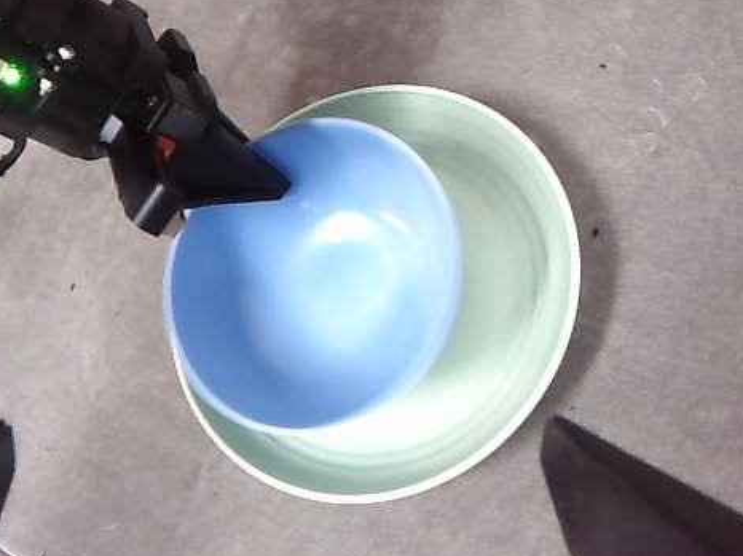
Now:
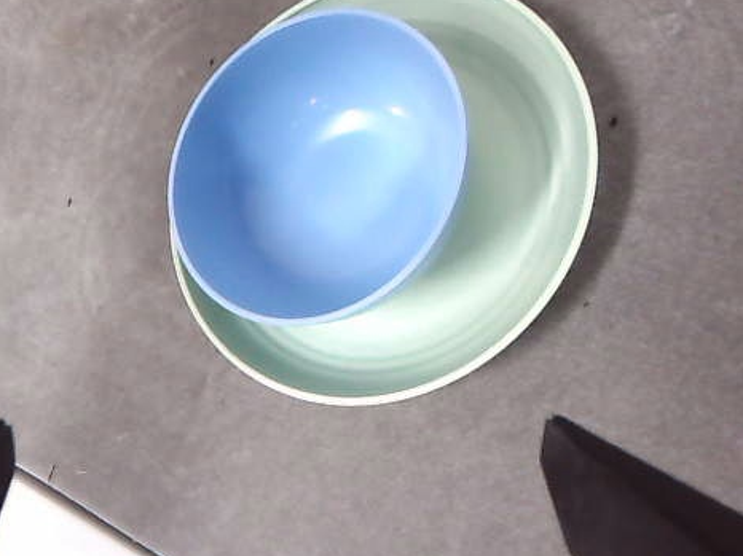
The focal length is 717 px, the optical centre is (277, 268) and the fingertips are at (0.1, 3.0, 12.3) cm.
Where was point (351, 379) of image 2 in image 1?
[343, 476]
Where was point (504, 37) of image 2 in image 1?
[492, 149]
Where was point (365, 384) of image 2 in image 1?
[357, 481]
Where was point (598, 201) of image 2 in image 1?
[582, 308]
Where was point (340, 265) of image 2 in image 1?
[338, 370]
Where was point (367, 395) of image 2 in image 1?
[359, 493]
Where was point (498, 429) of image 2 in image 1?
[488, 530]
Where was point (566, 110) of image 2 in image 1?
[551, 221]
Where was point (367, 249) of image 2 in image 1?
[362, 356]
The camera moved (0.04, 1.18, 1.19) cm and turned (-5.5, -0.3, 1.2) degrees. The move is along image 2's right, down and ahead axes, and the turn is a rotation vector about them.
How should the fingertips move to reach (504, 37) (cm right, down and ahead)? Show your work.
Same point in image 1: (492, 149)
Lens distortion: small
Corrected for the turn = (492, 149) rotated by (5.5, 0.3, -1.2) degrees = (497, 72)
Disparity in y = 72 - 37 = 35 px
Pixels from centre = 72 - 268 = -196 px
Depth = (focal length * move down - pixels from centre * move ahead) / disparity = (717 * 1.18 - (-196) * 1.19) / 35 = (846.06 - (-233.24)) / 35 = 1079.3 / 35 = 30.8 cm
Right of the camera = (x - centre x) * depth / focal length = (504 - 277) * 30.8 / 717 = 9.8 cm
Down from the camera = (y - centre y) * depth / focal length = (37 - 268) * 30.8 / 717 = -9.9 cm
Offset = (right, down, depth) - fingertips = (9.8, -9.9, 30.8) - (0.1, 3.0, 12.3) = (9.7, -12.9, 18.5) cm
Would the fingertips close on that exact spot? no
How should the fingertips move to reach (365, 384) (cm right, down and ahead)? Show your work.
Same point in image 1: (357, 481)
Lens distortion: small
Corrected for the turn = (357, 481) rotated by (5.5, 0.3, -1.2) degrees = (363, 406)
Disparity in y = 406 - 384 = 22 px
Pixels from centre = 406 - 268 = 138 px
Depth = (focal length * move down - pixels from centre * move ahead) / disparity = (717 * 1.18 - 138 * 1.19) / 22 = (846.06 - 164.22) / 22 = 681.84 / 22 = 31.0 cm
Right of the camera = (x - centre x) * depth / focal length = (365 - 277) * 31.0 / 717 = 3.8 cm
Down from the camera = (y - centre y) * depth / focal length = (384 - 268) * 31.0 / 717 = 5.0 cm
Offset = (right, down, depth) - fingertips = (3.8, 5.0, 31.0) - (0.1, 3.0, 12.3) = (3.7, 2.0, 18.7) cm
Would the fingertips close on that exact spot? no
